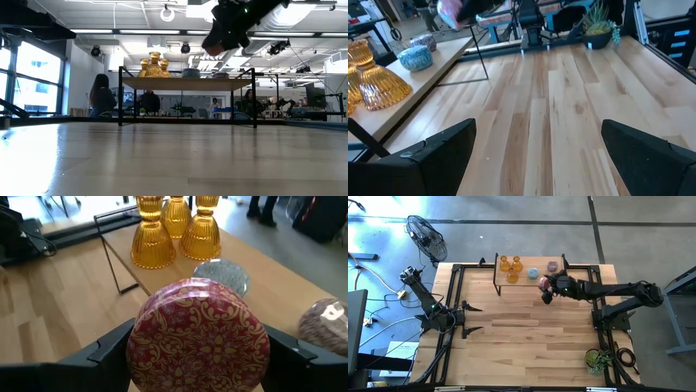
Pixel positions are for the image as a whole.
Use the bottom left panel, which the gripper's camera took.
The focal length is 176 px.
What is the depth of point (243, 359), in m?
0.073
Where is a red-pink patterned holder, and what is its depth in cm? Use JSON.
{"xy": [198, 334], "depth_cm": 7.0}
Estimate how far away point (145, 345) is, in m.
0.072
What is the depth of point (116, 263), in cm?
48.4
